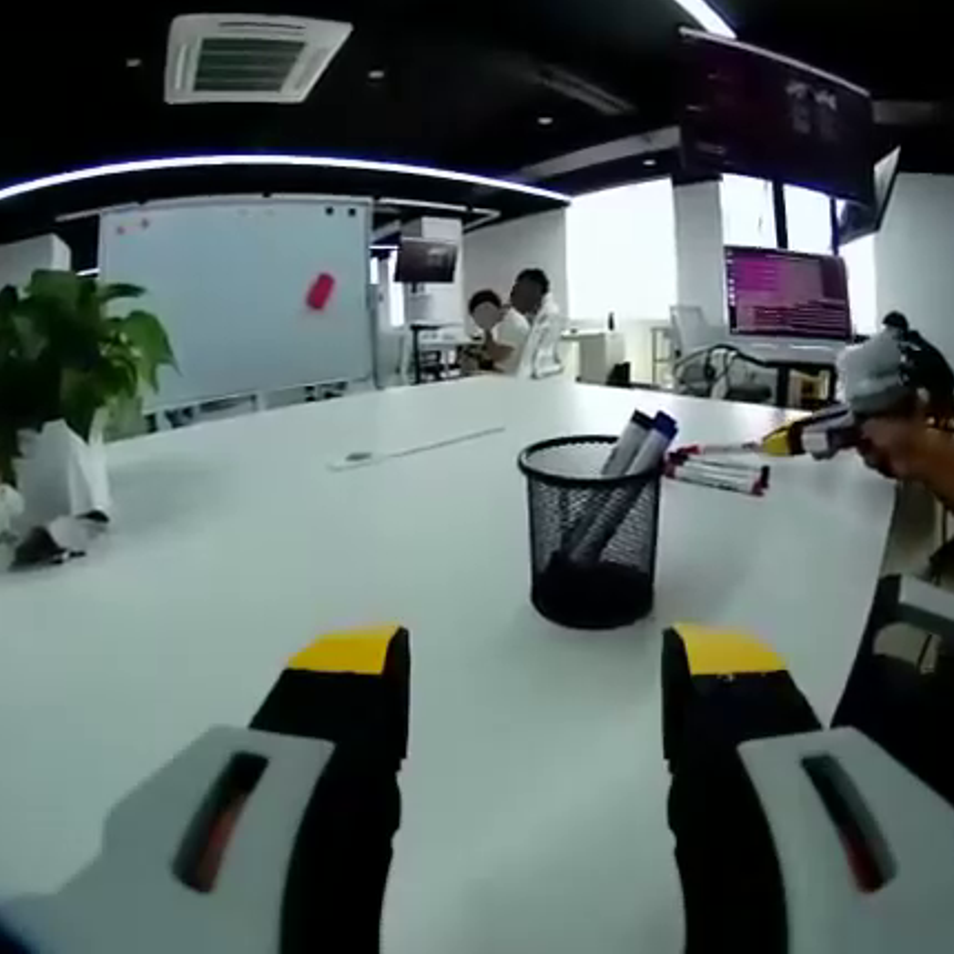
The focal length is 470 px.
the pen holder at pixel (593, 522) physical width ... 2.9 inches
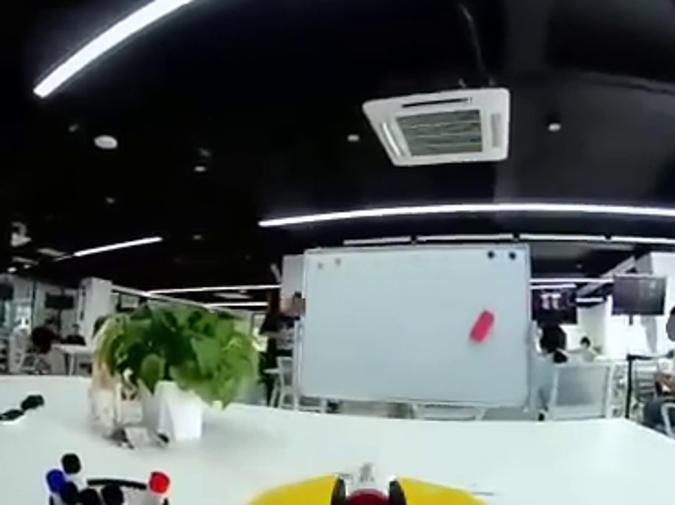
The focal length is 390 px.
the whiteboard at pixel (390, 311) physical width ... 23.0 inches
